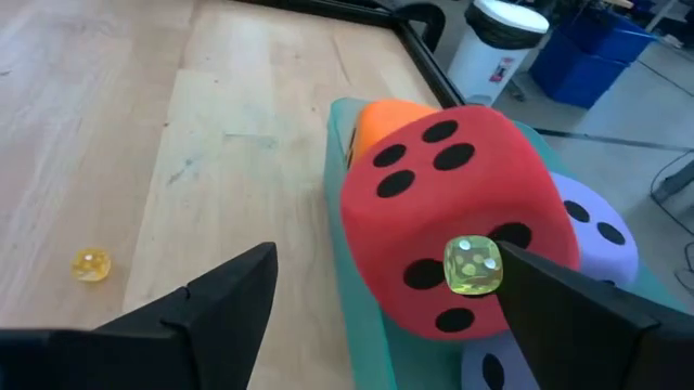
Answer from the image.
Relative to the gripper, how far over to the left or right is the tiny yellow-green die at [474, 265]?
1.0 in to the right
